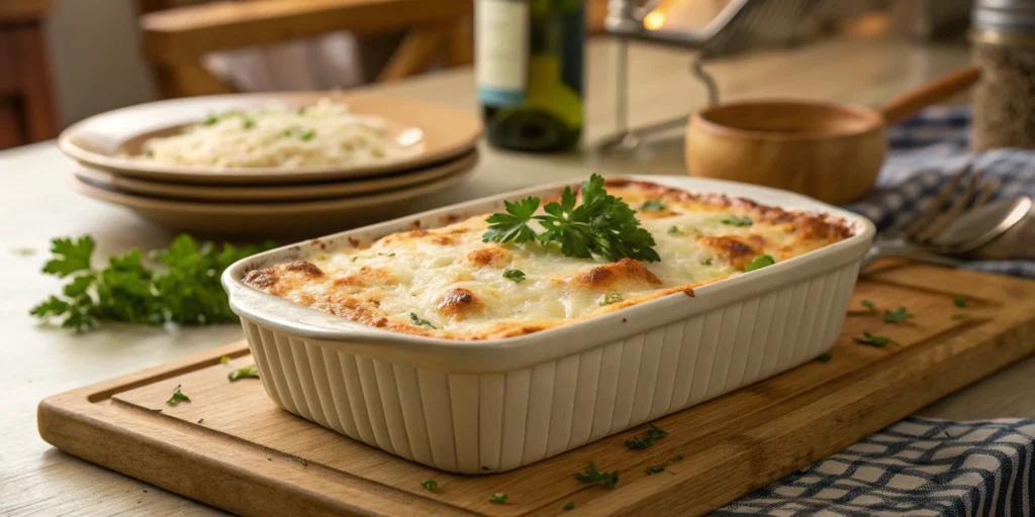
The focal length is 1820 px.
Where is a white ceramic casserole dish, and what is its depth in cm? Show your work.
Position in the image: (549, 362)
Endpoints: (264, 383), (844, 310)
Size in pixels = √((844 - 264)² + (383 - 310)²) = 585 px
True size ≈ 24.0 cm
Depth = focal length · true size / size in pixels = 1820 · 24.0 / 585 = 74.7 cm
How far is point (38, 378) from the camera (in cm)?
86.1
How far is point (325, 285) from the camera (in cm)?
77.7
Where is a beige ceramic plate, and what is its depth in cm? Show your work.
Position in the image: (176, 114)
Endpoints: (58, 141), (480, 132)
Size in pixels = √((480 - 58)² + (141 - 132)²) = 422 px
True size ≈ 25.9 cm
Depth = focal length · true size / size in pixels = 1820 · 25.9 / 422 = 111.7 cm
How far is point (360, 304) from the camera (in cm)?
75.7
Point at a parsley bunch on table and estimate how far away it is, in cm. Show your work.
Position in the image: (142, 285)
Endpoints: (30, 311), (272, 245)
Size in pixels = √((272 - 30)² + (311 - 245)²) = 251 px
True size ≈ 12.7 cm
Depth = focal length · true size / size in pixels = 1820 · 12.7 / 251 = 92.1 cm
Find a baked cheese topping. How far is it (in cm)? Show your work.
Position in the image: (534, 271)
Endpoints: (249, 284), (849, 229)
Size in pixels = √((849 - 249)² + (284 - 229)²) = 603 px
True size ≈ 26.4 cm
Depth = focal length · true size / size in pixels = 1820 · 26.4 / 603 = 79.7 cm
